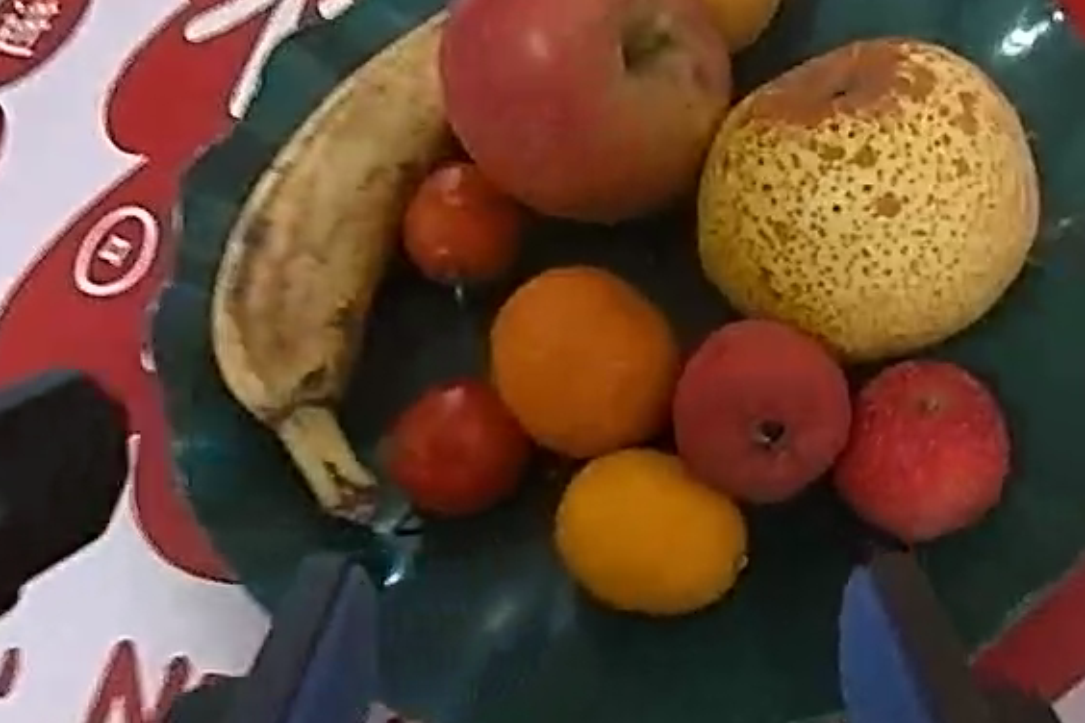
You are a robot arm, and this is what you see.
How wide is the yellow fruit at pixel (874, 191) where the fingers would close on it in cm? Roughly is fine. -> around 6 centimeters
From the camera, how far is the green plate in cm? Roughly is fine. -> around 22 centimeters
